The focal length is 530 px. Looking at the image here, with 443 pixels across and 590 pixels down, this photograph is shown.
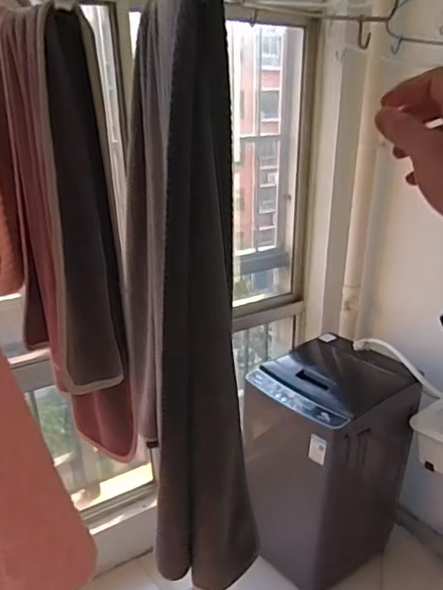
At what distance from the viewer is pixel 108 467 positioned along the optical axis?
87.42 inches

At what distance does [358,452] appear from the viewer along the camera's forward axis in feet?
6.01

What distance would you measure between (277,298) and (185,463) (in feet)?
6.39

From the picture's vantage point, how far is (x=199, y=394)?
594mm

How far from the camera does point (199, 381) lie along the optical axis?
0.59 metres

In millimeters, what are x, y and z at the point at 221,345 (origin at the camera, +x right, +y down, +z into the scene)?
(0, 63, 592)

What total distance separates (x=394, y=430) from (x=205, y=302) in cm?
173.5

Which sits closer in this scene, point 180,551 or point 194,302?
point 194,302

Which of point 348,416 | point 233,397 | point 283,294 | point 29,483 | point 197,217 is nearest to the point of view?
point 29,483

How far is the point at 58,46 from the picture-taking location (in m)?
0.44

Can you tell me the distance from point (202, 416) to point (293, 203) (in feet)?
6.65

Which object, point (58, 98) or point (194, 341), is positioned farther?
point (194, 341)

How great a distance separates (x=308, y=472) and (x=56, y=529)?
155.5cm

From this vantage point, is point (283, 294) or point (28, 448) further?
point (283, 294)

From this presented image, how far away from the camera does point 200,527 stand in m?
0.65

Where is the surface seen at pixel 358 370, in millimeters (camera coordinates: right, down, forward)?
(589, 341, 2238)

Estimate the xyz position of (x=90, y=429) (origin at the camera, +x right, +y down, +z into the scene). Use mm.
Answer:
(-156, 165, 621)

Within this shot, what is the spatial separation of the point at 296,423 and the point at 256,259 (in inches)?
39.26

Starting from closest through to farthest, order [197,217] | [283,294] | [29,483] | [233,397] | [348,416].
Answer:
[29,483] → [197,217] → [233,397] → [348,416] → [283,294]

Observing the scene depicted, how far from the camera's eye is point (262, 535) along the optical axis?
2049mm

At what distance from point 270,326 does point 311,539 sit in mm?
1174

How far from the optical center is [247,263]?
257.9 cm

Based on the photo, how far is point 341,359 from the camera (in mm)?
2301
